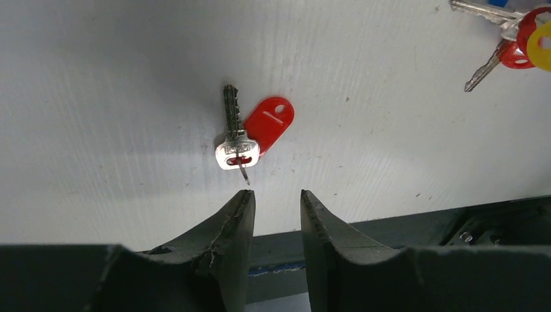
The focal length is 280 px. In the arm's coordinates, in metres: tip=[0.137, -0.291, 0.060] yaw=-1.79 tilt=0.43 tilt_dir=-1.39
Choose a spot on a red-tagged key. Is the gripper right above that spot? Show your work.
Red-tagged key: pixel (236, 146)
Going straight down, the gripper lands at: (258, 159)
Offset right in the picture ~ -0.012 m
Offset up in the picture ~ 0.012 m
Picture right, in the arm's axes = (cos(yaw), sin(yaw)) = (cos(-1.79), sin(-1.79)) = (-0.217, -0.976)
Picture up, in the arm's axes = (-sin(yaw), cos(yaw)) = (0.976, -0.217)
Move = offset right * picture right + offset up * picture up = -0.012 * (-0.217, -0.976) + 0.012 * (0.976, -0.217) = (0.014, 0.009) m
Goal = tip + move = (0.137, -0.291) + (0.014, 0.009) = (0.151, -0.282) m
Distance to move = sqrt(0.014**2 + 0.009**2) = 0.017 m
Lined up (within 0.02 m)? 0.017 < 0.02, so yes
